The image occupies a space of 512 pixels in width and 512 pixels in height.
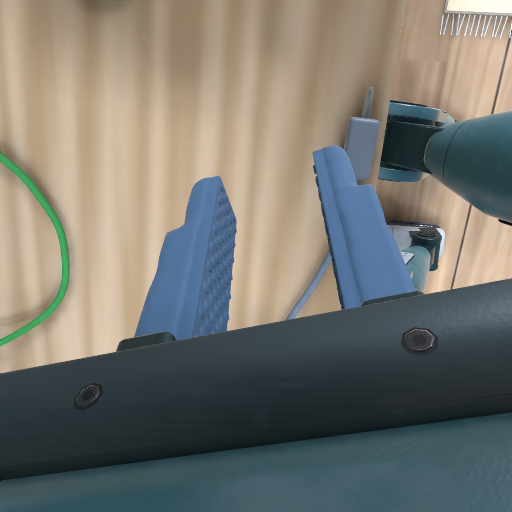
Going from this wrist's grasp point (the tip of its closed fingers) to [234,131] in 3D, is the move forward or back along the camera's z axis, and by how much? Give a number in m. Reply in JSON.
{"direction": "forward", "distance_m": 0.062}

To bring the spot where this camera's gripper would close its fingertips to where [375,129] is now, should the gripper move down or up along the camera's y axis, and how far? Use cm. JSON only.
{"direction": "up", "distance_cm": 3.4}

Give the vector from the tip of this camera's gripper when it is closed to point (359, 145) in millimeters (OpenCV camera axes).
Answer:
(42, -27, 49)

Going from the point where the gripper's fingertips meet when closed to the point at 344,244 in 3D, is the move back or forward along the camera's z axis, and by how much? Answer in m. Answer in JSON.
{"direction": "back", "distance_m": 0.051}

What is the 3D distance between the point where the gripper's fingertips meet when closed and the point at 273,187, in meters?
0.070

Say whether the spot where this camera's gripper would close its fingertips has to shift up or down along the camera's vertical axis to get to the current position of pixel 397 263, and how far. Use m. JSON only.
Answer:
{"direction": "down", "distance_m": 0.026}

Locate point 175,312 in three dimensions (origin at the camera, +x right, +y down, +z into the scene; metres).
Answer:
(-0.018, 0.013, 0.096)

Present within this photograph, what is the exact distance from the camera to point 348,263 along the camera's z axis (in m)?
0.094

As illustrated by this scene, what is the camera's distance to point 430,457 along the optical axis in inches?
1.80

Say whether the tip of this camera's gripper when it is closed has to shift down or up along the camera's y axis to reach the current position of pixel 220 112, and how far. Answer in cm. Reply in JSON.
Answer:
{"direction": "up", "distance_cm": 4.6}

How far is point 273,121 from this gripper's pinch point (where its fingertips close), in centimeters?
7.2

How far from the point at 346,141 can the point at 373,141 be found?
1.2cm

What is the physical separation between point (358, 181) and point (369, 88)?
4.2cm

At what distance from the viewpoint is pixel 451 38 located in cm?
93.5

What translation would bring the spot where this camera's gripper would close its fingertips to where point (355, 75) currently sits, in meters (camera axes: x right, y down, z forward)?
(0.040, -0.060, 0.048)

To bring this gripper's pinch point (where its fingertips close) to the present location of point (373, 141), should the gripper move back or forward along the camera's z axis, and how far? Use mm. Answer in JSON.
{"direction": "forward", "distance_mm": 47}

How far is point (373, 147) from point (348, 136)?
0.50 inches

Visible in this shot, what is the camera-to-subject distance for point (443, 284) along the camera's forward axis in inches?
44.14

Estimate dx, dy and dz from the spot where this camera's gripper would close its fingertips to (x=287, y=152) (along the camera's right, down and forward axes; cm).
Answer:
(1.0, -2.7, 6.3)

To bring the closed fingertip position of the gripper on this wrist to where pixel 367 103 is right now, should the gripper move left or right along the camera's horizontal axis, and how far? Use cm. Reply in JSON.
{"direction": "right", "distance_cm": 4.5}
